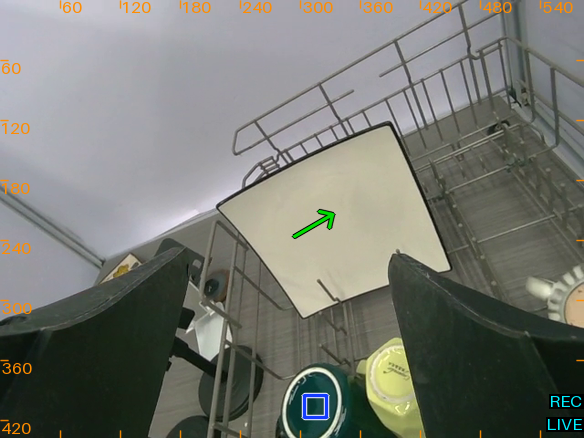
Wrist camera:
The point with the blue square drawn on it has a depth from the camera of thirty-three centimetres.
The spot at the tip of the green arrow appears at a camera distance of forty-two centimetres.
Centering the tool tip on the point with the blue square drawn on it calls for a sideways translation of two centimetres right.
